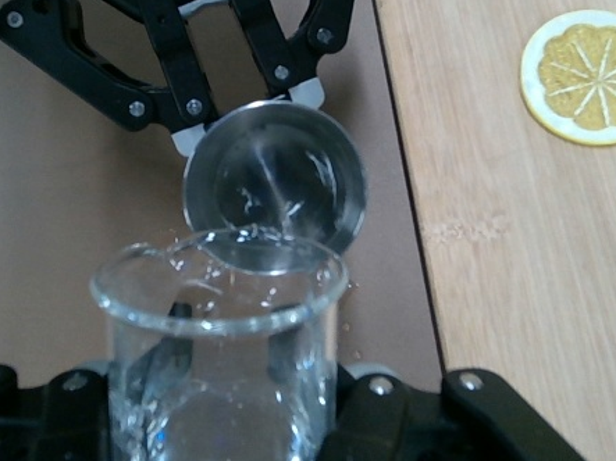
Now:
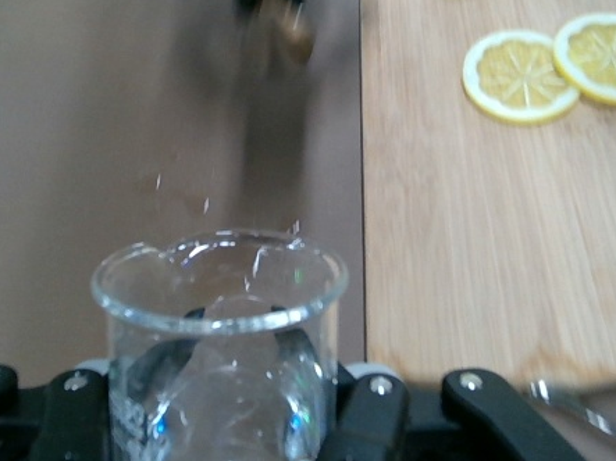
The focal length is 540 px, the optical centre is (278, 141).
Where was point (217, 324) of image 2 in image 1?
moved
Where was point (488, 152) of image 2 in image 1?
[565, 187]
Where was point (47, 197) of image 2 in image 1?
[53, 280]
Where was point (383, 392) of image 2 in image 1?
on the gripper
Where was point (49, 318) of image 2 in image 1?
hidden
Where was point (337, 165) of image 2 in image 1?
[381, 206]
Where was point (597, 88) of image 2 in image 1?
out of view
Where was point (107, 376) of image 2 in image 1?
on the gripper
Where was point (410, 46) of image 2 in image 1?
[449, 43]
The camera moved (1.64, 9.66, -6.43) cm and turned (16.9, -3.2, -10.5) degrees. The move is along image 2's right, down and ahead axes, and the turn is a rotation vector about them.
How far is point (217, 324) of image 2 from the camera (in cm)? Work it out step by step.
Same point in image 1: it moved, so can't triangulate
Depth ~ 10.2 cm
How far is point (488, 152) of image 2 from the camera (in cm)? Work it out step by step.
Same point in image 1: (565, 187)
Lens distortion: small
With the camera's turn undone = (565, 187) rotated by (-16.9, 3.2, 10.5) degrees = (603, 424)
Parallax in y = 424 - 152 = 272 px
Pixels from centre = 424 - 141 = 283 px
Depth = (focal length * move down - pixels from centre * move ahead) / parallax = (540 * 9.66 - 283 * (-6.43)) / 272 = (5216.4 - (-1819.69)) / 272 = 7036.09 / 272 = 25.9 cm
